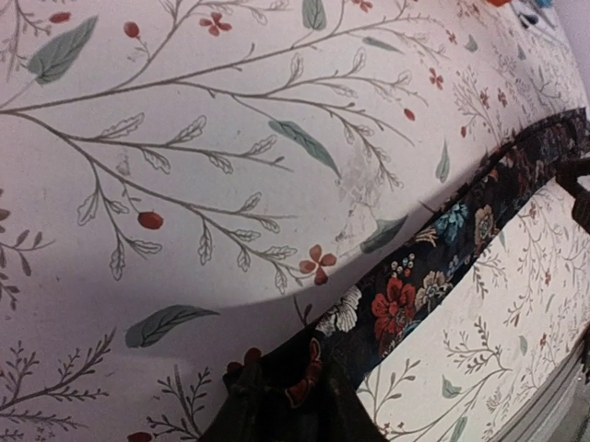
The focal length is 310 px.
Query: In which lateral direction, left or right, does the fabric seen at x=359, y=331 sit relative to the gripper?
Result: right
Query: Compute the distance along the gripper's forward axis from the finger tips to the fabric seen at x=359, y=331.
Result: 1.6 centimetres
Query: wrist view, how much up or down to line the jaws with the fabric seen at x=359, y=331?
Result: 0.4 centimetres up
